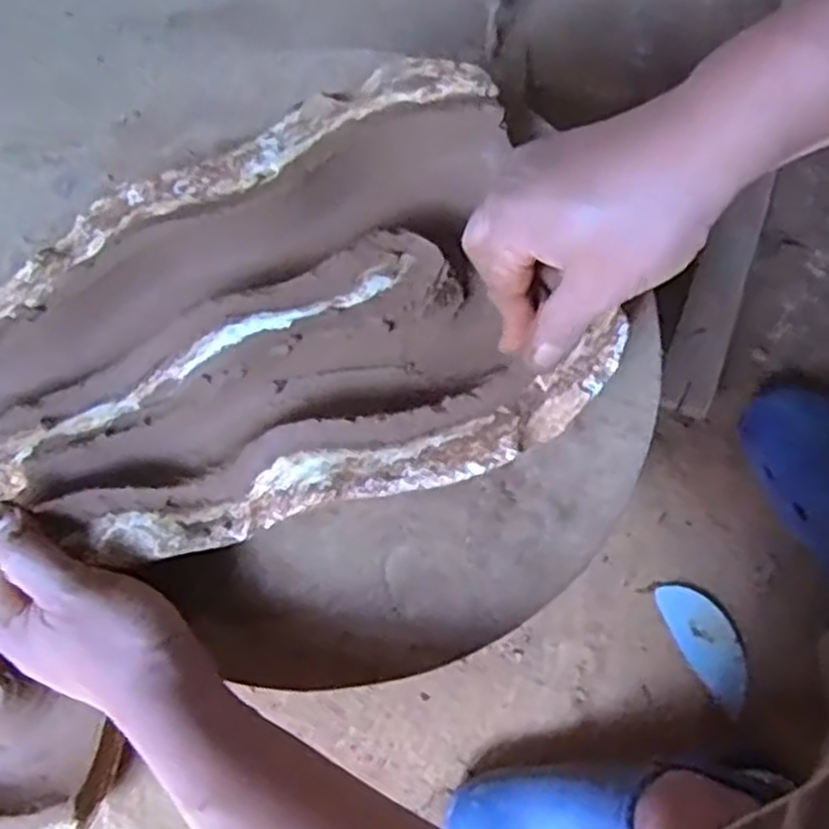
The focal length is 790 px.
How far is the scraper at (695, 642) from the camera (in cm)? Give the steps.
Edges: (659, 584), (736, 717)
True size ≈ 13.7 cm
Size in pixels = √((736 − 659)² + (717 − 584)²) = 154 px
Distance = focal length × true size ÷ size in pixels = 790 × 13.7 ÷ 154 = 70.3 cm
